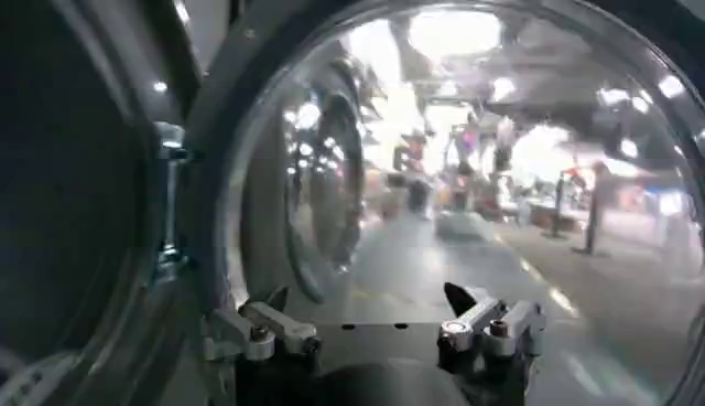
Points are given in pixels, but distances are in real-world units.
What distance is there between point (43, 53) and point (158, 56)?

0.091 meters

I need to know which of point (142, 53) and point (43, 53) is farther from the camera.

point (142, 53)

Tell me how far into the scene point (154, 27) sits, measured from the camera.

0.353 meters

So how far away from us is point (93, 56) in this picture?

0.320 meters

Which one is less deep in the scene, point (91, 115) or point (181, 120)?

point (91, 115)

